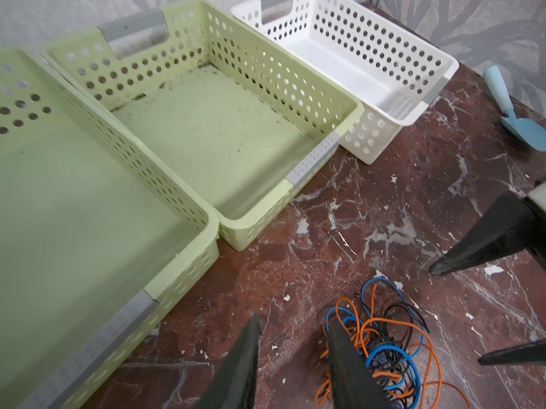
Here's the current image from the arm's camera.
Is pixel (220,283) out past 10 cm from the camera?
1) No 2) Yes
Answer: 2
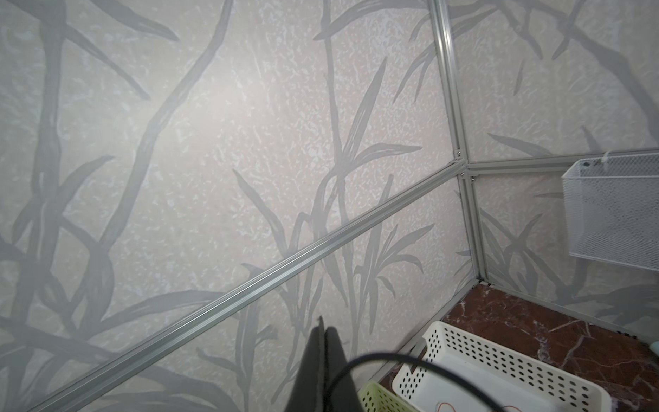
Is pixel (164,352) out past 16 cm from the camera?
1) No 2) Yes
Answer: 2
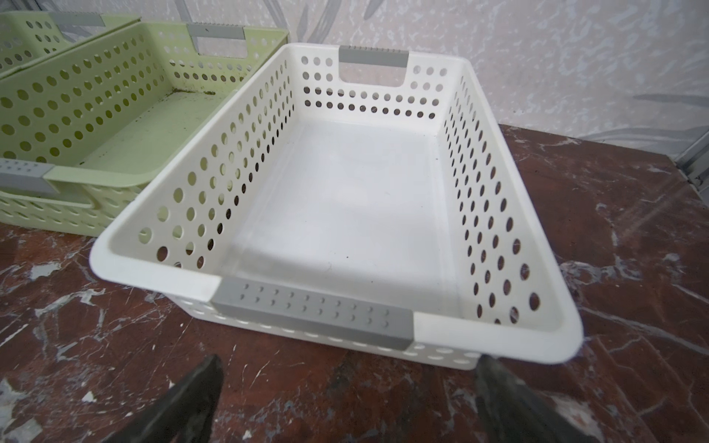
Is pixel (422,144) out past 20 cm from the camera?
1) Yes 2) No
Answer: 1
